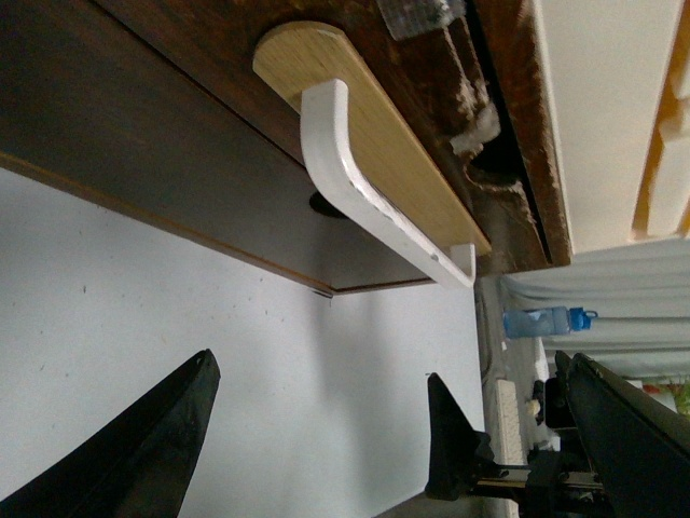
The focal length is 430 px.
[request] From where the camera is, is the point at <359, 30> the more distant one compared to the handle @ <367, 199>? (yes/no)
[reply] No
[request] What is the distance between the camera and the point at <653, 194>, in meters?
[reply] Around 0.215 m.
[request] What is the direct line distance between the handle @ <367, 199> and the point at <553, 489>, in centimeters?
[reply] approx 27.7 cm
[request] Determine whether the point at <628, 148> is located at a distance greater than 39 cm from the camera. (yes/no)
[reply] No
